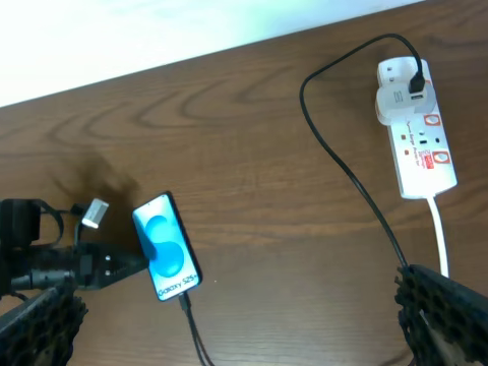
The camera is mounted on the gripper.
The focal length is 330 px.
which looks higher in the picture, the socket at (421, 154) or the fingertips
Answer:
In the picture, the socket at (421, 154) appears higher than the fingertips.
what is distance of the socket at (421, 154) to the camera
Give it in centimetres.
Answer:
I'd estimate 43.2 centimeters.
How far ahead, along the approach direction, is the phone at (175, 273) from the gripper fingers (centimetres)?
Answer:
The phone at (175, 273) is 32.7 centimeters ahead.
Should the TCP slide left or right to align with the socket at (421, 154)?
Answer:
From what I can see, right.
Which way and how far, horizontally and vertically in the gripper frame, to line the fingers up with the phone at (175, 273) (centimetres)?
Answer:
In the gripper's frame, pointing the fingers straight at the phone at (175, 273) calls for a shift of 8.2 centimeters to the left and 26.7 centimeters down.
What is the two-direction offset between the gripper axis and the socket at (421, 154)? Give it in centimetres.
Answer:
It's 25.3 centimeters to the right and 7.5 centimeters down in the gripper's frame.
